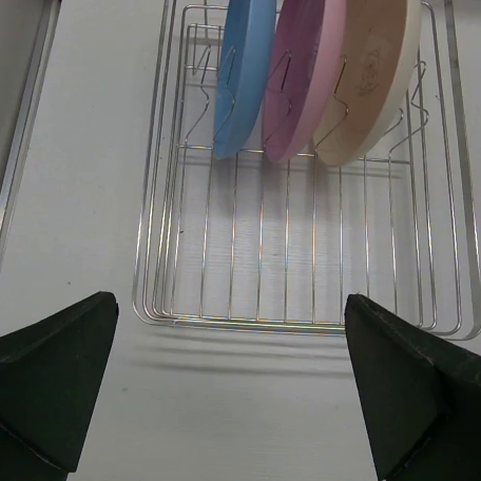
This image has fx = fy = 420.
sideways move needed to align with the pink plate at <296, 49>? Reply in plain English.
Measured left/right from the fingertips, the pink plate at <296, 49> sits 5.9 centimetres to the right.
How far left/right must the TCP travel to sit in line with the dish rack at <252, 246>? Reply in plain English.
The TCP must translate sideways to align with the dish rack, by 1.5 centimetres to the right.
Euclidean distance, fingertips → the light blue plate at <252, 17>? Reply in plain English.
The gap from the gripper tips to the light blue plate at <252, 17> is around 26.0 centimetres.
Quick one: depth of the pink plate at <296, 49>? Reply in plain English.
The distance between the lens and the pink plate at <296, 49> is 43.2 centimetres.
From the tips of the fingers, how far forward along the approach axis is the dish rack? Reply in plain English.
The gripper's remaining advance to be level with the dish rack is 22.9 centimetres.
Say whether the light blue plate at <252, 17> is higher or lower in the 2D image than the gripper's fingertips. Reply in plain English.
The light blue plate at <252, 17> is higher in the 2D image.
